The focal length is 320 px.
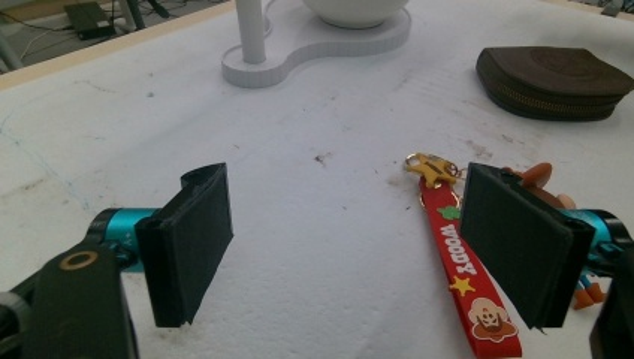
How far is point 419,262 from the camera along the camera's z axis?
162 millimetres

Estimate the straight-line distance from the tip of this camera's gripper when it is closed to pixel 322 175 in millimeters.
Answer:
90

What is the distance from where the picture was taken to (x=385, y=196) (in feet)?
0.632

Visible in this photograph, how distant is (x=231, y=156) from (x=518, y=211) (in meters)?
0.169

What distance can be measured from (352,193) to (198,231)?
0.123m

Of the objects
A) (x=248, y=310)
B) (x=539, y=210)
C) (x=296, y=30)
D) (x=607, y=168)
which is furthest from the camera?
(x=296, y=30)

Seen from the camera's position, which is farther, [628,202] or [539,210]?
[628,202]

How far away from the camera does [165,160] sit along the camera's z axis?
20.4 centimetres

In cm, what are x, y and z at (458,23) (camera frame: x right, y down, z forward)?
(18.4, -20.1, 41.5)

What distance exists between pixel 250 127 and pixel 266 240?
0.324 ft

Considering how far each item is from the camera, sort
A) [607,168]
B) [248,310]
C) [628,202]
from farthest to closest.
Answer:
[607,168], [628,202], [248,310]

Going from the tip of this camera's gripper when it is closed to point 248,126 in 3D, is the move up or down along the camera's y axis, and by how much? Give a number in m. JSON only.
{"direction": "up", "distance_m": 0.044}

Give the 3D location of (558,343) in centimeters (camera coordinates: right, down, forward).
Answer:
(10.3, 7.0, 13.7)

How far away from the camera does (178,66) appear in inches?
11.64

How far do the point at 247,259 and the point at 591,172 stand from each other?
235mm

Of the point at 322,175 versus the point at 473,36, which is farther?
the point at 473,36

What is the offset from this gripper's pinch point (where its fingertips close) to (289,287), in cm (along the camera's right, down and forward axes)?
(-2.3, 4.3, 3.5)

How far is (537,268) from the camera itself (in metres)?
0.072

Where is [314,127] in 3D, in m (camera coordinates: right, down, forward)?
(-0.001, -0.037, 0.238)

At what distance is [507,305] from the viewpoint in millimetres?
147

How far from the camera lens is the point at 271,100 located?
0.855 ft

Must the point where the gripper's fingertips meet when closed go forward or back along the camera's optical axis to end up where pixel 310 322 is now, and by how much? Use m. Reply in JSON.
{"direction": "forward", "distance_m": 0.024}

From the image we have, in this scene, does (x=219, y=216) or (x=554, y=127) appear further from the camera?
(x=554, y=127)

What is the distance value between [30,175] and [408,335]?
0.223m

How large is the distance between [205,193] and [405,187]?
0.467 ft

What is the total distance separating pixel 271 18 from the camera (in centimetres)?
35.3

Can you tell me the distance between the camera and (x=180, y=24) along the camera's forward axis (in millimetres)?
365
